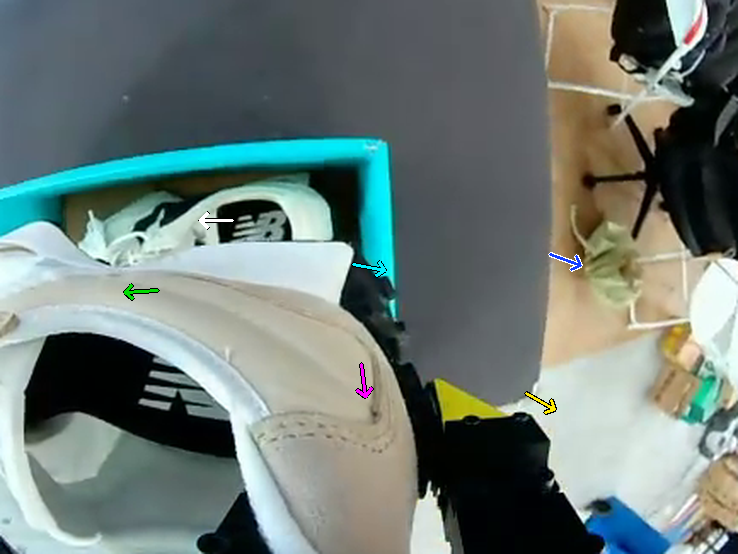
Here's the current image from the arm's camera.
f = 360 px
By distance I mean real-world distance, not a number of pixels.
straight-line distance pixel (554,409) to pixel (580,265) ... 70.5 cm
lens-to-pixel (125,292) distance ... 7.6 cm
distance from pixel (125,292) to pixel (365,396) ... 6.4 cm
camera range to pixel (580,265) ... 128.4 cm
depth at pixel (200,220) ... 25.7 cm
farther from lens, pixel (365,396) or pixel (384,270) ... pixel (384,270)
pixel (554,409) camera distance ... 145.9 cm
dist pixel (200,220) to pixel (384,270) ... 14.8 cm
